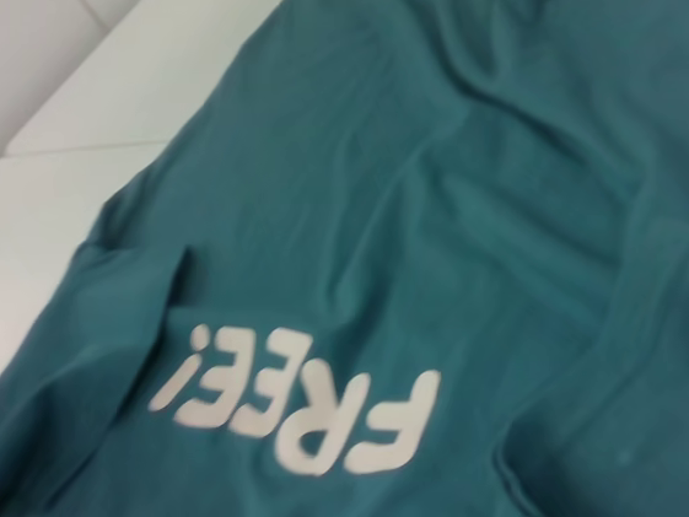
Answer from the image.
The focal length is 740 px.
Q: Could you check if the spot at pixel (671, 116) is closer to the camera than 60 cm? Write 1 for yes and 0 for no.
A: 1
Q: What's the additional depth of the spot at pixel (385, 268) compared with the spot at pixel (418, 516) in cm?
A: approximately 9.9 cm
Q: If you stretched a string from the spot at pixel (418, 516) straight to the spot at pixel (671, 116), how long would it be in cm?
A: approximately 21.1 cm
Q: Which is the far one, the spot at pixel (462, 274) or the spot at pixel (204, 84)?
A: the spot at pixel (204, 84)
Q: Let me know the depth of the spot at pixel (184, 451). (Unit: cm)
A: approximately 35.2 cm
